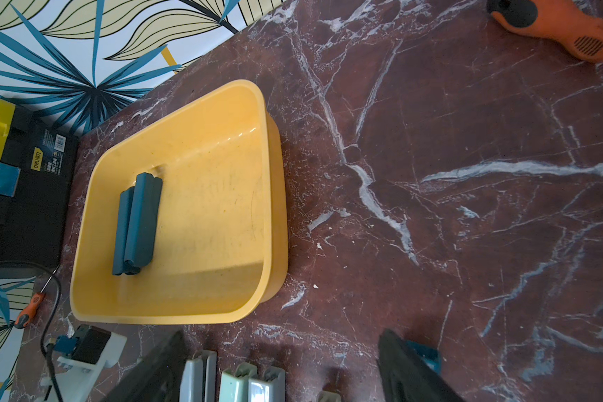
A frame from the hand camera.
The lateral offset of the orange-handled screwdriver located at [538, 24] from the gripper fingertips is 21.3 centimetres right.
Measured against the claw, the yellow storage box located at [215, 270] lies left.
To be aimed dead at the orange-handled screwdriver located at [538, 24], I should move in my camera view up.
In the pointing direction, the distance still to close between the jaws and the orange-handled screwdriver located at [538, 24] is 17.7 centimetres.
